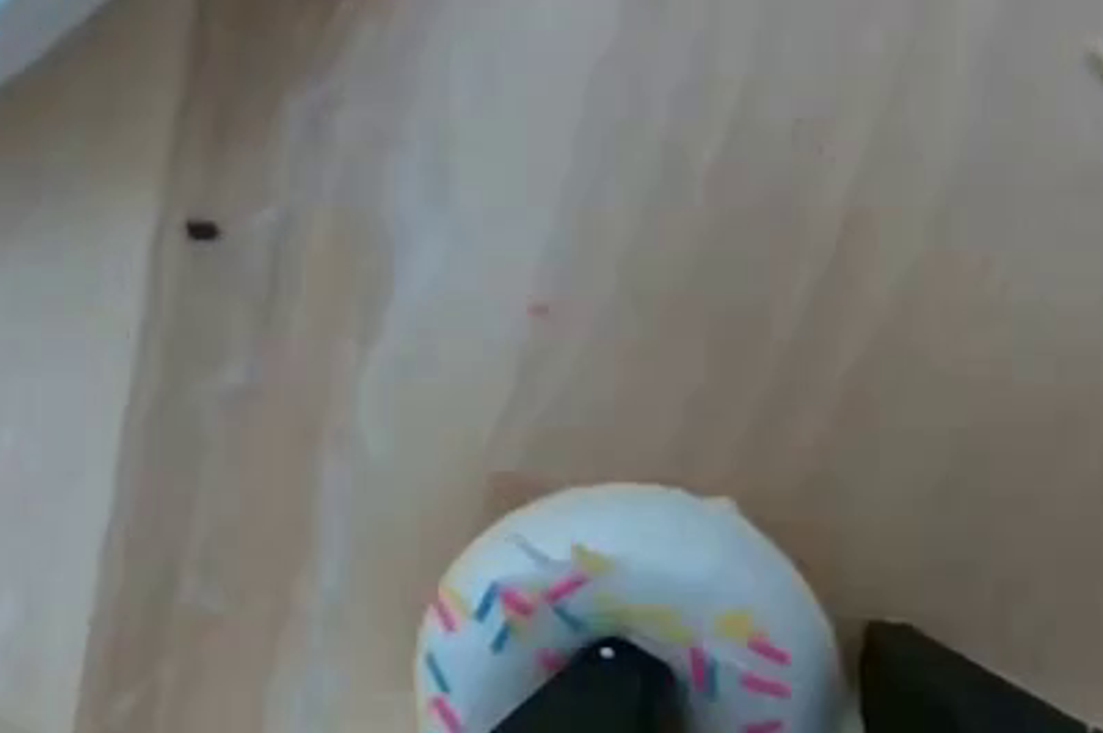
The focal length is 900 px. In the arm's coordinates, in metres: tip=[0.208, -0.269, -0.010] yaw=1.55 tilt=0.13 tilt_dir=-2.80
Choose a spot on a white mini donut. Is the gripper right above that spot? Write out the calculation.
White mini donut: pixel (756, 615)
Going straight down, the gripper lands at: (748, 646)
Offset right in the image ≈ 0.000 m
Offset up in the image ≈ 0.008 m
Image right, in the arm's axes = (cos(yaw), sin(yaw)) = (cos(1.55), sin(1.55)) = (0.021, 1.000)
Image up, in the arm's axes = (-sin(yaw), cos(yaw)) = (-1.000, 0.021)
Move = offset right · image right + offset up · image up = 0.000 · (0.021, 1.000) + 0.008 · (-1.000, 0.021) = (-0.008, 0.000) m
Goal = tip + move = (0.208, -0.269) + (-0.008, 0.000) = (0.200, -0.269) m
Length of the move = √((-0.008)² + 0.000²) = 0.008 m
Lined up (within 0.02 m)? 0.008 < 0.02, so yes
